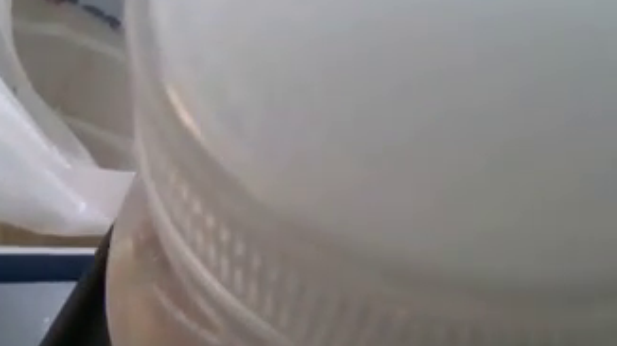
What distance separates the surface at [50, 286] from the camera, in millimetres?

around 226 millimetres

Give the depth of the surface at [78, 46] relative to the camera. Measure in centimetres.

around 37.3 centimetres

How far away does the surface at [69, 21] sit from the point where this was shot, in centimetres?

around 37.4 centimetres

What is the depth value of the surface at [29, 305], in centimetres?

around 21.7 centimetres

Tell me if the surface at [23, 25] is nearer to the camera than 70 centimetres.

yes

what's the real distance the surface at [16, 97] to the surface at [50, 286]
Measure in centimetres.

around 7.3 centimetres

